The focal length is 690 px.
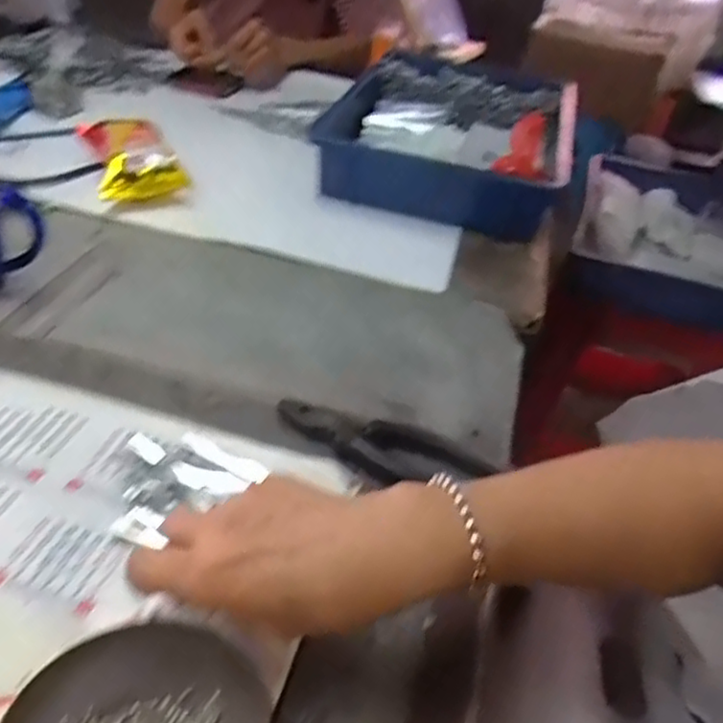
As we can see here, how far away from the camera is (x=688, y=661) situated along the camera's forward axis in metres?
0.906

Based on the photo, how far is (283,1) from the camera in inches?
53.10

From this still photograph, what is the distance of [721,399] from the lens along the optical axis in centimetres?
79.6

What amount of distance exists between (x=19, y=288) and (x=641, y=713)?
913mm

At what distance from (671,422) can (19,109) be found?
3.026ft

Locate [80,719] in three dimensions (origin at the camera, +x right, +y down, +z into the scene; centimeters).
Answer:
(-12.9, 16.4, 31.4)

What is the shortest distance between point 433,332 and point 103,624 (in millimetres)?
338

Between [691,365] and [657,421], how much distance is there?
36.9 centimetres

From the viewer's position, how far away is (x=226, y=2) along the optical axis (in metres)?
1.359

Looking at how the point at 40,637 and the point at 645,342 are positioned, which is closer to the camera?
the point at 40,637

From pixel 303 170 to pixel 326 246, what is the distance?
0.488 ft

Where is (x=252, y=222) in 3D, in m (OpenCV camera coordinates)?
(-0.190, -0.242, 1.196)

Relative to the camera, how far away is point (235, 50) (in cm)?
113.5

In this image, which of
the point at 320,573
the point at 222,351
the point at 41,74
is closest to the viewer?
the point at 320,573

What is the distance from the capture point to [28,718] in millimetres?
308

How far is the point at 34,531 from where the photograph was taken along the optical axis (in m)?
0.399

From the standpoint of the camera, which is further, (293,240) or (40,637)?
(293,240)

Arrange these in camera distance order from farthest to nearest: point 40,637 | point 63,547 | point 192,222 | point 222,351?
point 192,222, point 222,351, point 63,547, point 40,637

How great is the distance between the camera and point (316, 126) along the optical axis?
34.73 inches

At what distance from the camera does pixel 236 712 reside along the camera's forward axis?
319mm

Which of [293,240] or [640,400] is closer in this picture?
[640,400]

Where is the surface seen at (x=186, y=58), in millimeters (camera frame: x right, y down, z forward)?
(-282, -488, 1106)
